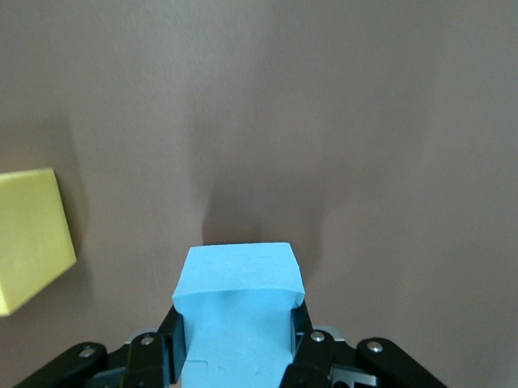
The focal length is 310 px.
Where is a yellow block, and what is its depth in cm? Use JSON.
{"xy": [31, 238], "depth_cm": 17.0}
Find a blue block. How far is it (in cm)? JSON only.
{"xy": [238, 311], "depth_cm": 13.1}
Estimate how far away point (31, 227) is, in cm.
17.0
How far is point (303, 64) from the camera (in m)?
0.181
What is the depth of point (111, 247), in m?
0.204
